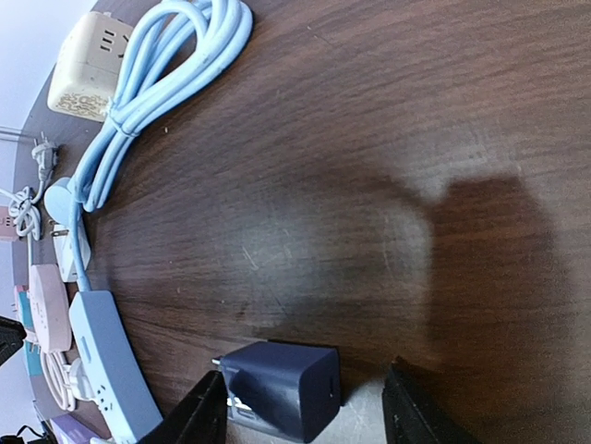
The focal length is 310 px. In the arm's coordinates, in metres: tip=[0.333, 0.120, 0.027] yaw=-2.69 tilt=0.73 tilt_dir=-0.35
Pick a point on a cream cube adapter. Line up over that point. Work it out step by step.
Cream cube adapter: pixel (85, 78)
Where the gripper would land: (305, 388)
Error right in the image ≈ -0.129 m
Error up in the image ≈ 0.146 m
Image right, in the arm's axes = (cos(yaw), sin(yaw)) = (cos(-2.69), sin(-2.69)) = (-0.900, -0.436)
Image up, in the arm's axes = (-sin(yaw), cos(yaw)) = (0.436, -0.900)
Move = error right × image right + error up × image up = -0.129 × (-0.900, -0.436) + 0.146 × (0.436, -0.900) = (0.180, -0.075) m
New position = tip + move = (0.333, 0.120) + (0.180, -0.075) = (0.513, 0.045) m
Length of the move = √(0.180² + (-0.075)²) = 0.195 m
Lined up already (within 0.02 m)? 0.195 ≥ 0.02, so no
